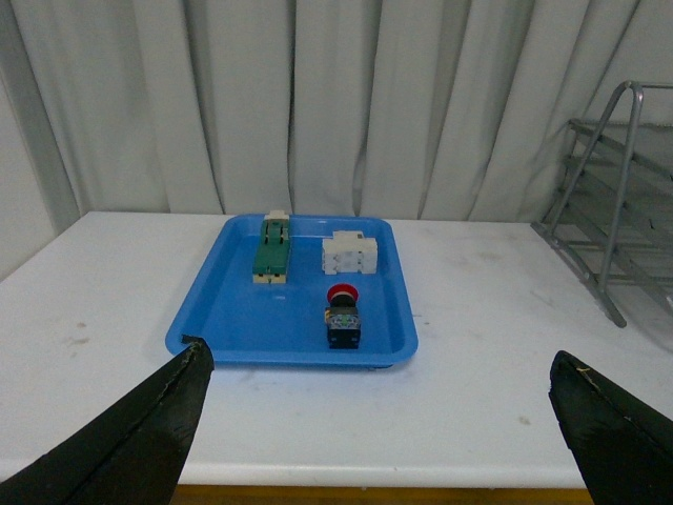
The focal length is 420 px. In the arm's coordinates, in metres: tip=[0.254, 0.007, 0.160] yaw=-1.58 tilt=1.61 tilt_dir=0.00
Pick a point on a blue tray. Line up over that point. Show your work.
Blue tray: at (248, 321)
Where the gripper would land: below the picture
Offset right in the picture ≈ -0.104 m
Offset up in the picture ≈ 0.322 m
Picture right, in the arm's axes = (cos(yaw), sin(yaw)) = (cos(-1.58), sin(-1.58)) = (-0.009, -1.000)
Picture up, in the arm's axes = (-sin(yaw), cos(yaw)) = (1.000, -0.009)
Move = offset right × picture right + offset up × picture up = -0.104 × (-0.009, -1.000) + 0.322 × (1.000, -0.009) = (0.323, 0.101) m
Target = tip + move = (0.254, 0.007) + (0.323, 0.101) = (0.577, 0.108) m
Length of the move = √(0.323² + 0.101²) = 0.338 m
Lined up before the move (within 0.02 m)? 0.338 ≥ 0.02, so no
